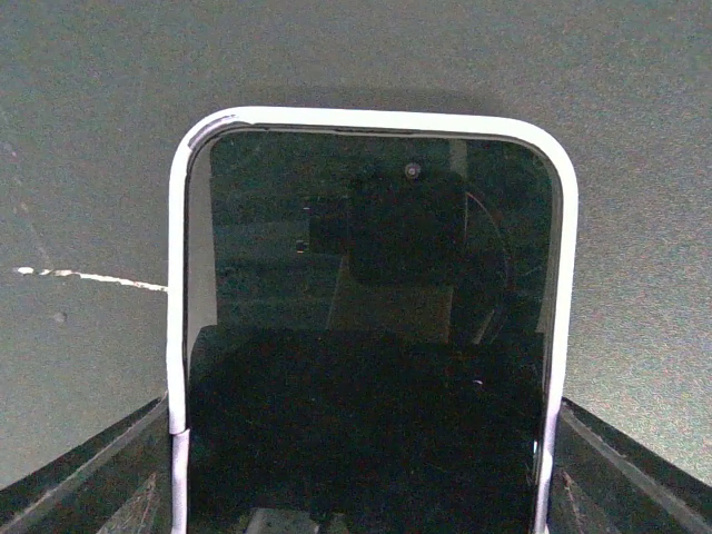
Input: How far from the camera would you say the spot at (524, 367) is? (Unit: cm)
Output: 8.6 cm
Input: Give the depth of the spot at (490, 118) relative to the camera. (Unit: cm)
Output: 8.2 cm
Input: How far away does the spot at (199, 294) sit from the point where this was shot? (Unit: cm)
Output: 8.7 cm
